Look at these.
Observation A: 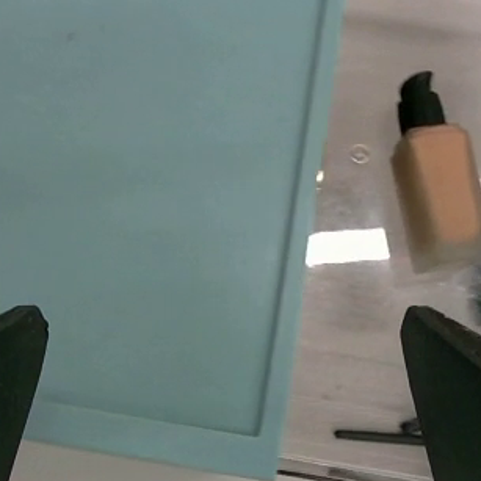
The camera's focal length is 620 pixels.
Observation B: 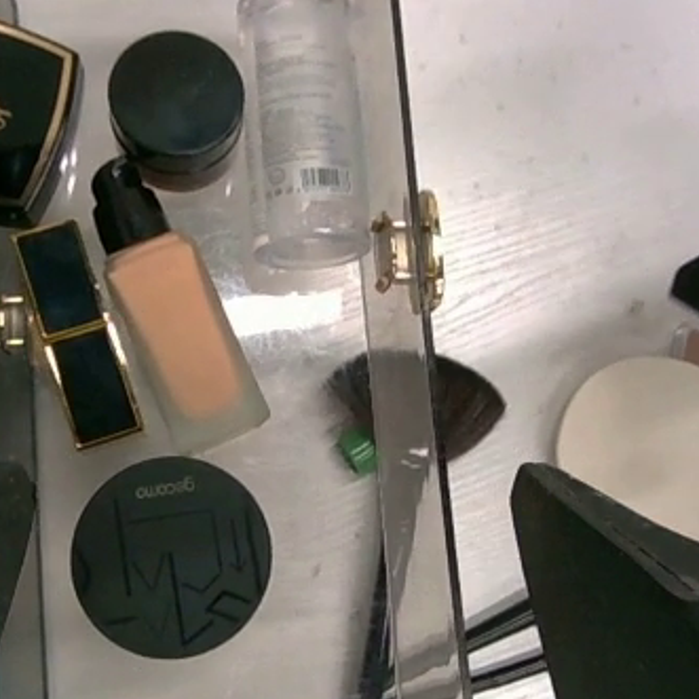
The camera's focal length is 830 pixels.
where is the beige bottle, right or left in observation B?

left

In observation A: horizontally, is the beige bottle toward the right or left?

right

